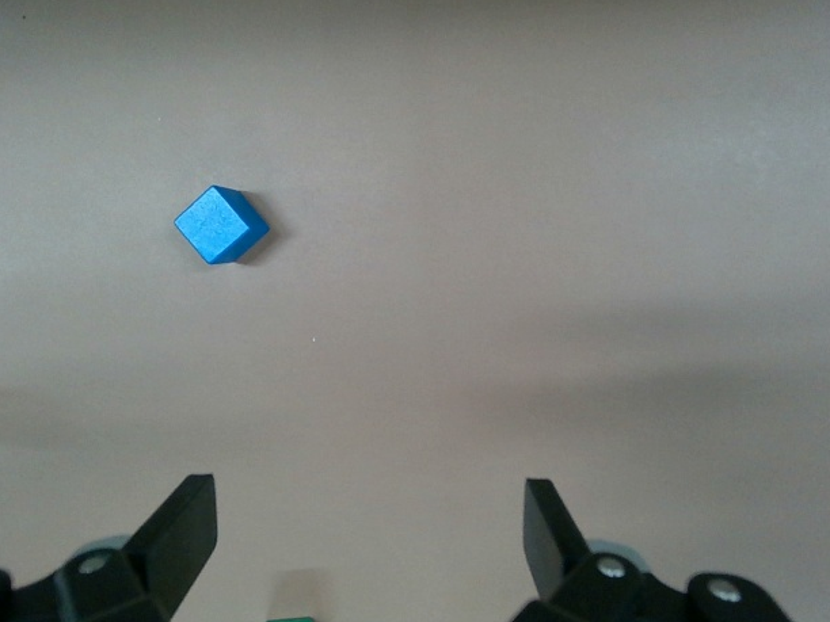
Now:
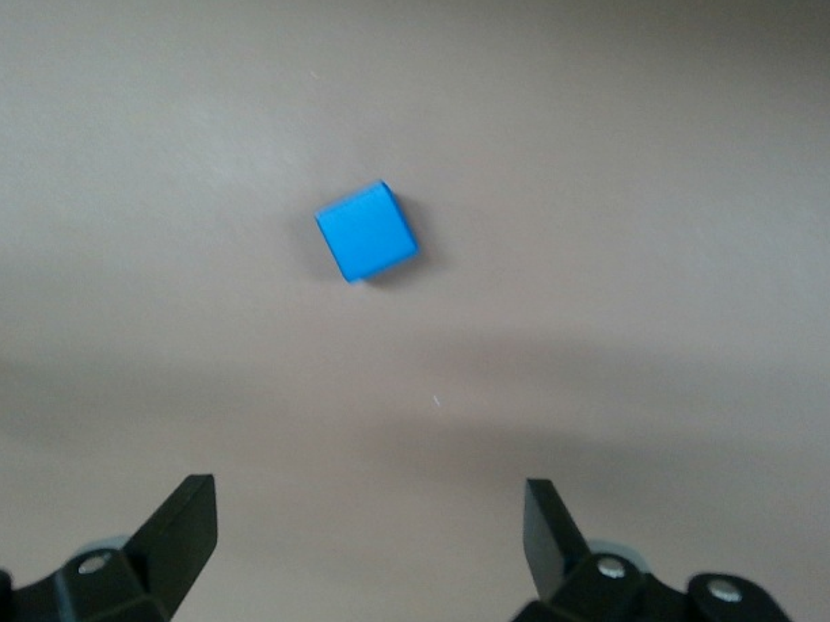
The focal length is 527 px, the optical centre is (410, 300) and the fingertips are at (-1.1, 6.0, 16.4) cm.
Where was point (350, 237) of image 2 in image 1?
[201, 231]
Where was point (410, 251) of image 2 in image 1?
[248, 232]
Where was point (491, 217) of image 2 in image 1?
[316, 191]
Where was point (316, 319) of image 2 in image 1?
[209, 299]
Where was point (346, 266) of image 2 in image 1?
[205, 254]
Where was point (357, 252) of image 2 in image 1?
[210, 242]
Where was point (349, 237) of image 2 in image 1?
[201, 231]
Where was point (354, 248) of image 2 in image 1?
[207, 239]
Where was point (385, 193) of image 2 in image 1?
[217, 193]
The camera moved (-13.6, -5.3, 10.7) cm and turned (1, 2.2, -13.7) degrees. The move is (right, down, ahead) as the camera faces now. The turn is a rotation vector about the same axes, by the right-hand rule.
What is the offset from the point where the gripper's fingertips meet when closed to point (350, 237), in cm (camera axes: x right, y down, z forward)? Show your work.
Match in image 1: (201, 231)
Lens distortion: small
Without the rotation = (201, 231) rotated by (-1, -2.2, 13.7) degrees = (200, 189)
Parallax in x = 200 − 350 = -150 px
Pixels from centre = 200 − 410 = -210 px
Depth = (focal length × move right − pixels from centre × move ahead) / parallax = (527 × (-13.6) − (-210) × 10.7) / (-150) = (-7167.2 − (-2247)) / (-150) = -4920.2 / (-150) = 32.8 cm
Right of the camera = (x − centre x) × depth / focal length = (350 − 410) × 32.8 / 527 = -3.7 cm
Down from the camera = (y − centre y) × depth / focal length = (237 − 300) × 32.8 / 527 = -3.9 cm
Offset = (right, down, depth) − fingertips = (-3.7, -3.9, 32.8) − (-1.1, 6.0, 16.4) = (-2.6, -9.9, 16.4) cm
If I closed now, would that point be between the fingertips? no
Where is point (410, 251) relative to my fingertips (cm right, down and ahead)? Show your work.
Match in image 1: (248, 232)
Lens distortion: small
Without the rotation = (248, 232) rotated by (-1, -2.2, 13.7) degrees = (246, 201)
Parallax in x = 246 − 410 = -164 px
Pixels from centre = 246 − 410 = -164 px
Depth = (focal length × move right − pixels from centre × move ahead) / parallax = (527 × (-13.6) − (-164) × 10.7) / (-164) = (-7167.2 − (-1754.8)) / (-164) = -5412.4 / (-164) = 33.0 cm
Right of the camera = (x − centre x) × depth / focal length = (410 − 410) × 33.0 / 527 = 0.0 cm
Down from the camera = (y − centre y) × depth / focal length = (251 − 300) × 33.0 / 527 = -3.1 cm
Offset = (right, down, depth) − fingertips = (0.0, -3.1, 33.0) − (-1.1, 6.0, 16.4) = (1.1, -9.1, 16.6) cm
If I closed now, would that point be between the fingertips? no
